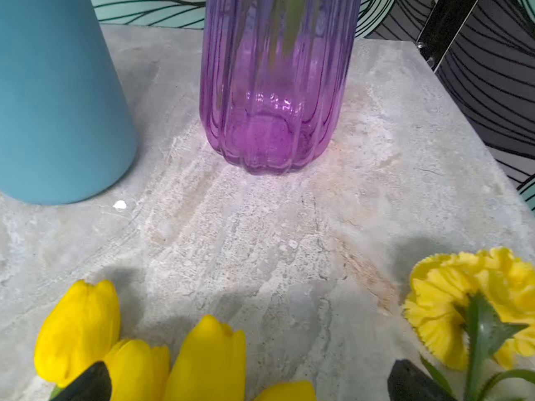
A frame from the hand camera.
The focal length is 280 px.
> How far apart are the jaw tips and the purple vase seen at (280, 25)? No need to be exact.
About 16 centimeters.
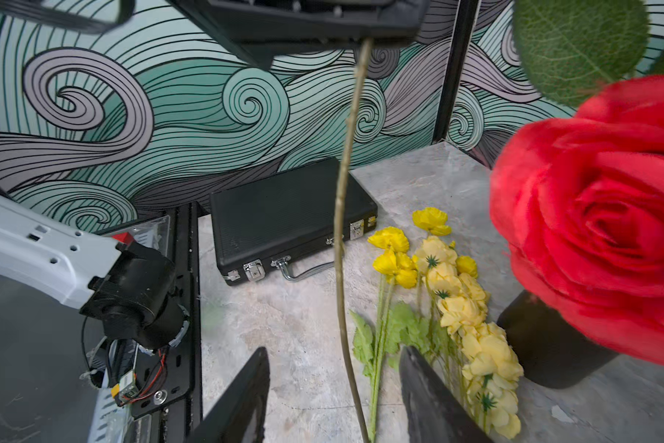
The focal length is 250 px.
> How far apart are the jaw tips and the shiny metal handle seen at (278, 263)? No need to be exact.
About 35 centimeters.
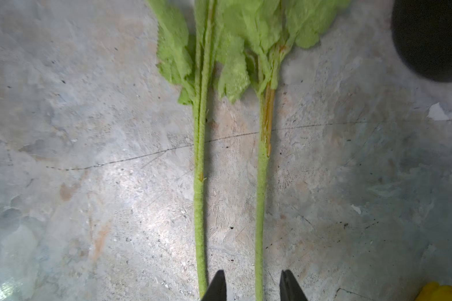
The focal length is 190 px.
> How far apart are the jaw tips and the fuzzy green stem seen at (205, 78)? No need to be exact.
About 13 centimeters.
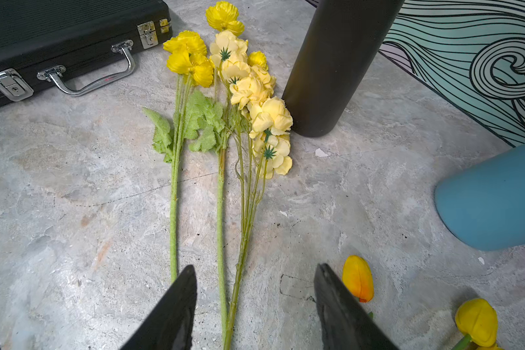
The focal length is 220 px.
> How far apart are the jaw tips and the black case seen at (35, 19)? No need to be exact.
About 44 centimeters.
